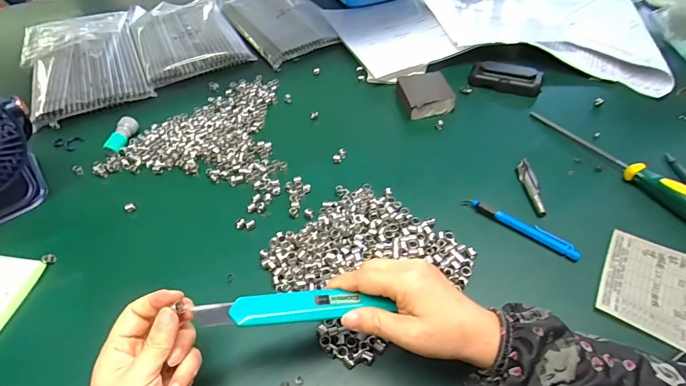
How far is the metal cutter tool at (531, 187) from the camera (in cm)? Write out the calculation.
Edge pixels: (519, 161), (545, 214)
Physical size parallel to the image plane ≈ 7.0 cm
Size in the image = √((545 - 519)² + (214 - 161)²) = 59 px
Focal length ≈ 380 px
Distance = focal length · physical size / size in the image = 380 · 7.0 / 59 = 45.1 cm
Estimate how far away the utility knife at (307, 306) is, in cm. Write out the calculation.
Edge pixels: (193, 316), (389, 298)
Physical size parallel to the image plane ≈ 14.8 cm
Size in the image = √((389 - 193)² + (316 - 298)²) = 197 px
Distance = focal length · physical size / size in the image = 380 · 14.8 / 197 = 28.5 cm
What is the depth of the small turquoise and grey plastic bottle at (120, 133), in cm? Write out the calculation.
Edge pixels: (133, 117), (111, 151)
Physical size parallel to the image plane ≈ 5.8 cm
Size in the image = √((133 - 111)² + (151 - 117)²) = 40 px
Distance = focal length · physical size / size in the image = 380 · 5.8 / 40 = 55.1 cm
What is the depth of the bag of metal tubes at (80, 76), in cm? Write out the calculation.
Edge pixels: (30, 117), (156, 93)
Physical size parallel to the image plane ≈ 23.3 cm
Size in the image = √((156 - 30)² + (117 - 93)²) = 128 px
Distance = focal length · physical size / size in the image = 380 · 23.3 / 128 = 69.2 cm
